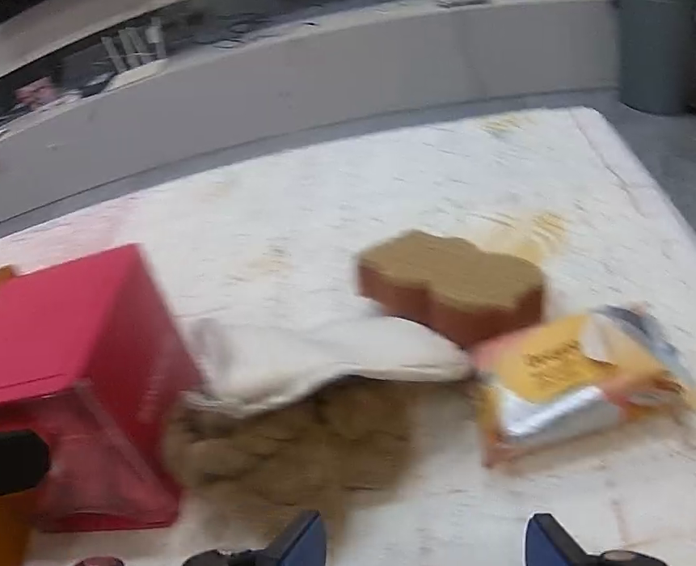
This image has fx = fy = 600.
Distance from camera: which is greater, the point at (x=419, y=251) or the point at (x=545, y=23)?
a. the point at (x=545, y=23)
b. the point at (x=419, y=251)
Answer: a. the point at (x=545, y=23)
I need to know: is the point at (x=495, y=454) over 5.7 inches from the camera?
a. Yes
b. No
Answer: a. Yes
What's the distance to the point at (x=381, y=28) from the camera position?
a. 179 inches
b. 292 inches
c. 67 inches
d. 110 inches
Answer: c. 67 inches
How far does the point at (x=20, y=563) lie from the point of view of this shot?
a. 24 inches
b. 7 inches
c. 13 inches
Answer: c. 13 inches
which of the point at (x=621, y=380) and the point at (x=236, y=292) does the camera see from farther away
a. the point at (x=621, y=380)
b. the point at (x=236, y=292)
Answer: b. the point at (x=236, y=292)
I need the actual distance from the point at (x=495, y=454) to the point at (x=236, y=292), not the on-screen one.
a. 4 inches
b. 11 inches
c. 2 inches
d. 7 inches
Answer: b. 11 inches
